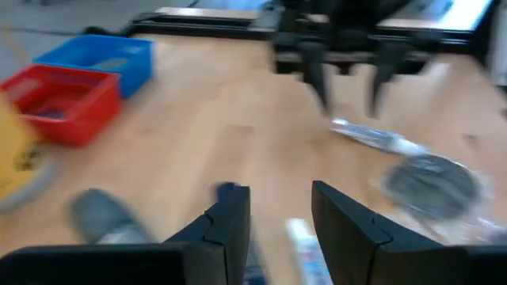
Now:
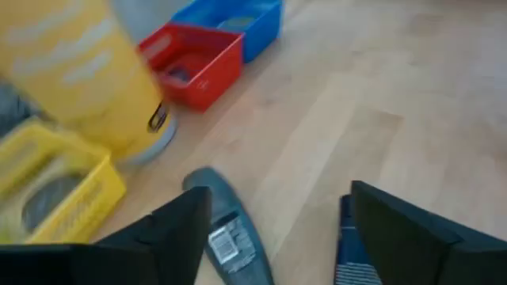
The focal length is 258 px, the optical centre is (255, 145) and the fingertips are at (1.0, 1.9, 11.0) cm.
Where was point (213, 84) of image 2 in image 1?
[91, 120]
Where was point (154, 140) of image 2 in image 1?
[30, 178]
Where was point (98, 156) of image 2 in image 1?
out of view
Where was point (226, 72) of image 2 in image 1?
[104, 109]
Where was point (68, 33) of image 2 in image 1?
out of view
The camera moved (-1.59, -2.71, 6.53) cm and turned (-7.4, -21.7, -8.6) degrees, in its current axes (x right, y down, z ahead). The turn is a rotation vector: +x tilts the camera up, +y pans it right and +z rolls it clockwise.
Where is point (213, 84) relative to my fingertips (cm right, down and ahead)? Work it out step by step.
Same point in image 1: (91, 120)
Lens distortion: small
With the camera's turn undone = (91, 120) rotated by (7.4, 21.7, 8.6) degrees = (211, 77)
Parallax in y = 77 − 84 = -7 px, too small to triangulate
Estimated depth ≈ 31.9 cm
Right of the camera = (x − centre x) × depth / focal length = (213 − 255) × 31.9 / 258 = -5.2 cm
Down from the camera = (y − centre y) × depth / focal length = (84 − 145) × 31.9 / 258 = -7.5 cm
Offset = (right, down, depth) − fingertips = (-5.2, -7.5, 31.9) − (1.0, 1.9, 11.0) = (-6.2, -9.4, 20.9) cm
If I closed now, would that point be between the fingertips? no
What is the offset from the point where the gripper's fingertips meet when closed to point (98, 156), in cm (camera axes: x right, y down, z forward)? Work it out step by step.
Same point in image 1: out of view, so can't triangulate
Estimated depth ≈ 23.6 cm
Right of the camera = (x − centre x) × depth / focal length = (98 − 255) × 23.6 / 258 = -14.4 cm
Down from the camera = (y − centre y) × depth / focal length = (156 − 145) × 23.6 / 258 = 1.0 cm
Offset = (right, down, depth) − fingertips = (-14.4, 1.0, 23.6) − (1.0, 1.9, 11.0) = (-15.4, -0.9, 12.6) cm
If I closed now, would that point be between the fingertips? no
